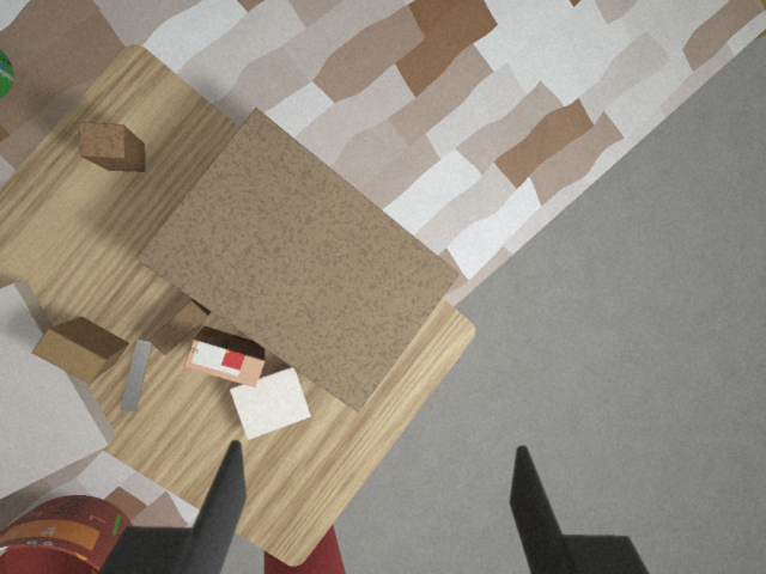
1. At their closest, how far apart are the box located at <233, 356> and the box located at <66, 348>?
Approx. 58 millimetres.
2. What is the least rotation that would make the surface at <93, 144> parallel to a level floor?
Approx. 0°.
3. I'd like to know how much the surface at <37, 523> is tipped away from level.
Approx. 84°.
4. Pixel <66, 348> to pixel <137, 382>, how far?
Approx. 90 millimetres.
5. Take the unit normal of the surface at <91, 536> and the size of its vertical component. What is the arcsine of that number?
Approx. 6°.
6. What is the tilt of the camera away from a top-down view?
Approx. 14°.
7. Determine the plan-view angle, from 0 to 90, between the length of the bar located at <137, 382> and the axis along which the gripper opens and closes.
Approx. 77°.
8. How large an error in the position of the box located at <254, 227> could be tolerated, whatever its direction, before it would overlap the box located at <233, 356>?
Approx. 9 millimetres.
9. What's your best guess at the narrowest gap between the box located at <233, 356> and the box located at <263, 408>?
Approx. 5 millimetres.
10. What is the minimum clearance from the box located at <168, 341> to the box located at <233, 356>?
Approx. 4 millimetres.
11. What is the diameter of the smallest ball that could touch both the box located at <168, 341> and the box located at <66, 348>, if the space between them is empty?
Approx. 22 millimetres.
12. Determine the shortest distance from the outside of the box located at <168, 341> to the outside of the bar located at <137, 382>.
Approx. 5 millimetres.
